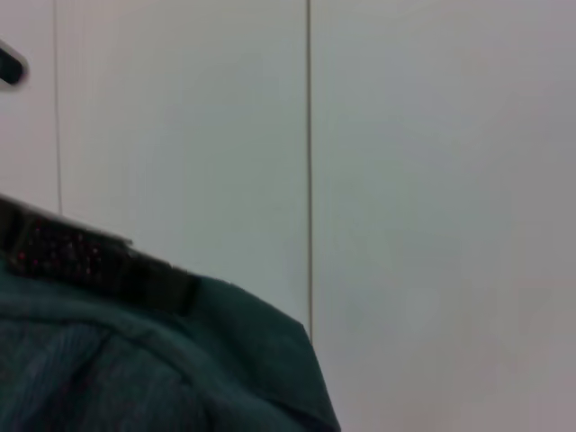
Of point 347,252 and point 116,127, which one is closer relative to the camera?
point 347,252

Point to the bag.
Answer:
[136,361]

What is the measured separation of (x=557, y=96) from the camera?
1.132ft

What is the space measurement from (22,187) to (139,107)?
0.232 m

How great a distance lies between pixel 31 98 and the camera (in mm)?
653

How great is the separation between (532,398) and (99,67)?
19.91 inches

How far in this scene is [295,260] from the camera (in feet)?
1.474

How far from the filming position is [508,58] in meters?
0.357

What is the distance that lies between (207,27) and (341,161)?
0.184 m

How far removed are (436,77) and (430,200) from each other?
8.5 centimetres

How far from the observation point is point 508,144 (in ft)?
1.180

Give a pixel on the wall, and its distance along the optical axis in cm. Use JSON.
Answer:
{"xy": [432, 180], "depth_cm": 38.6}

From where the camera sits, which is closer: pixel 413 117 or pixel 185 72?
pixel 413 117

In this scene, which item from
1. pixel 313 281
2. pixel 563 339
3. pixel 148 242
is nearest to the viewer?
pixel 563 339

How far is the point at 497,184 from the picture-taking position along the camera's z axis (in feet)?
1.196

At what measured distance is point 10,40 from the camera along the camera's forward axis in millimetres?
673

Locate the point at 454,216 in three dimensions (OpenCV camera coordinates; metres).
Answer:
(0.111, -0.001, 0.380)

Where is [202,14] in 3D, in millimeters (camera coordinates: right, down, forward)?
(-83, -183, 493)

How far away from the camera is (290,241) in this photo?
1.482 feet
